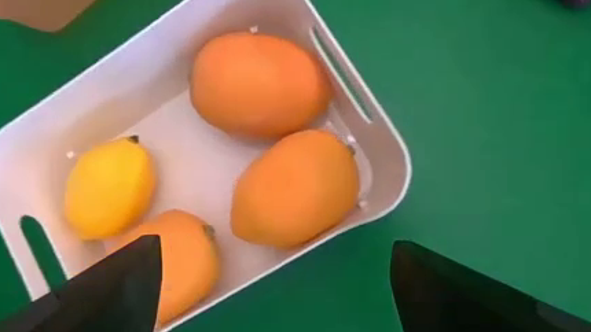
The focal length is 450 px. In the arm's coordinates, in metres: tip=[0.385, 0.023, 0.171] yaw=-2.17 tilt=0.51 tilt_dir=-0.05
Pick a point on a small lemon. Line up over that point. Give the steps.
Small lemon: pixel (107, 187)
Spot straight below the gripper: (328, 230)
Error right in the picture ≈ -0.126 m
Error up in the picture ≈ 0.023 m
Picture right, in the arm's axes = (cos(yaw), sin(yaw)) = (cos(-2.17), sin(-2.17)) = (-0.564, -0.826)
Picture up, in the arm's axes = (-sin(yaw), cos(yaw)) = (0.826, -0.564)
Move = error right · picture right + error up · picture up = -0.126 · (-0.564, -0.826) + 0.023 · (0.826, -0.564) = (0.090, 0.091) m
New position = tip + move = (0.385, 0.023) + (0.090, 0.091) = (0.475, 0.114) m
Length of the move = √(0.090² + 0.091²) = 0.128 m
Already lined up (within 0.02 m)? 0.128 ≥ 0.02, so no
